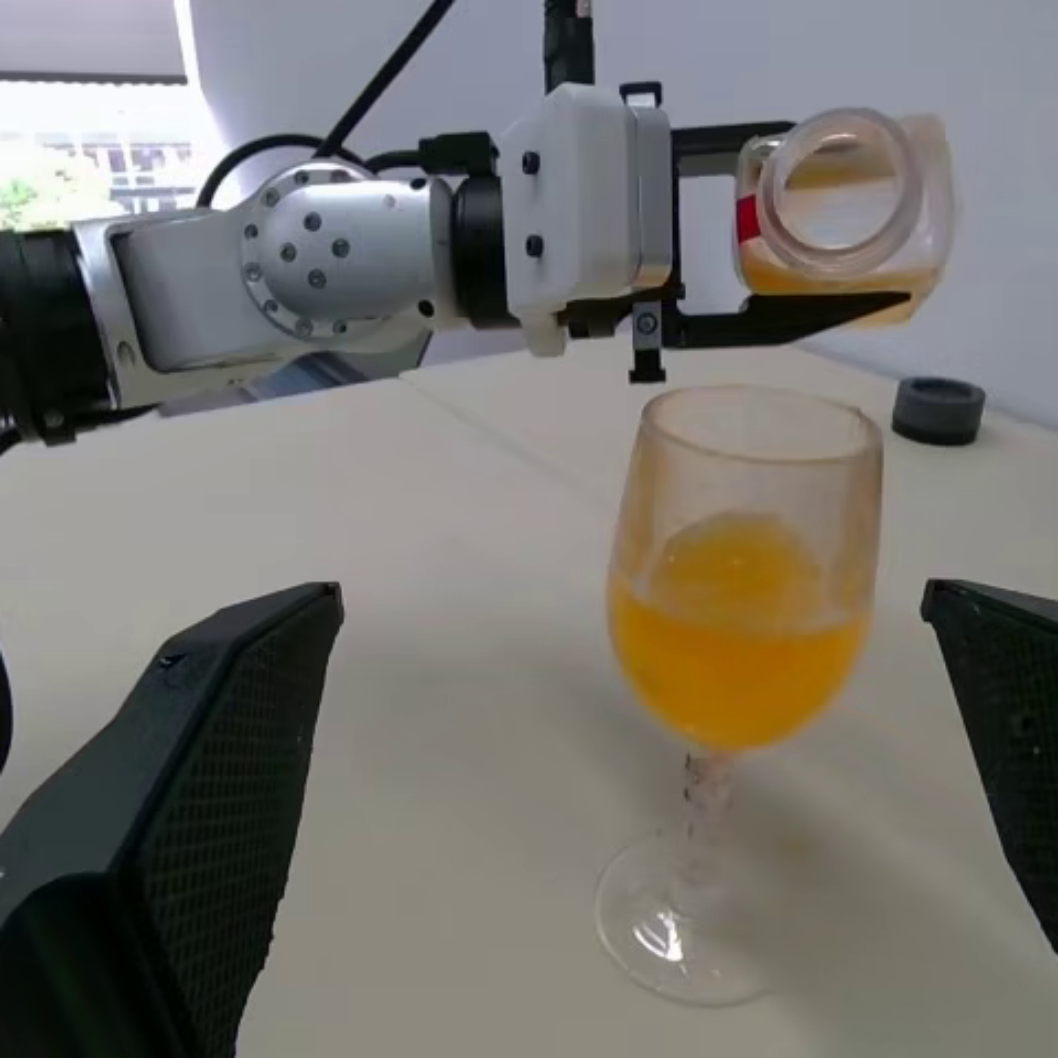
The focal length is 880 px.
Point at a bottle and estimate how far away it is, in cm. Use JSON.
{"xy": [845, 210], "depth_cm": 21.5}
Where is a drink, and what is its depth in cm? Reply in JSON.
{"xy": [737, 640], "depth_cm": 20.4}
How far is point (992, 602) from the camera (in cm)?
9.1
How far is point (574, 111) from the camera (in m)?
0.20
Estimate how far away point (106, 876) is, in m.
0.06
